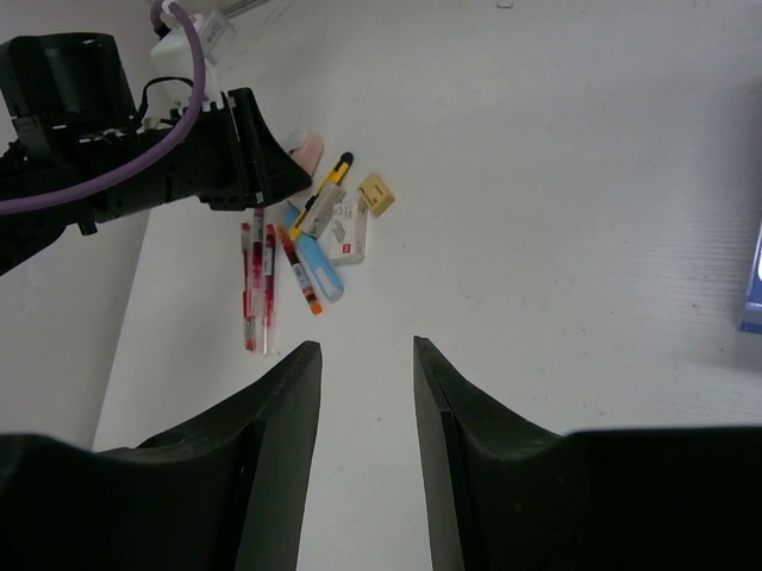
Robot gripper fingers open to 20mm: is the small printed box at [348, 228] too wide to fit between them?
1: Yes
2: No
1
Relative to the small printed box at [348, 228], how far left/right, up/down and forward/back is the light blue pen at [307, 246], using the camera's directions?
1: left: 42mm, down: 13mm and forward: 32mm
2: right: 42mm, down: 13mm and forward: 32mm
1
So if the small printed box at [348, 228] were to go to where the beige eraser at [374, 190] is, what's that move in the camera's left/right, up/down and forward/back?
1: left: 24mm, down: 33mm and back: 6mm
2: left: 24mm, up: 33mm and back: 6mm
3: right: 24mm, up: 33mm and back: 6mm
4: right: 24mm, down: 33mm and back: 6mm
3
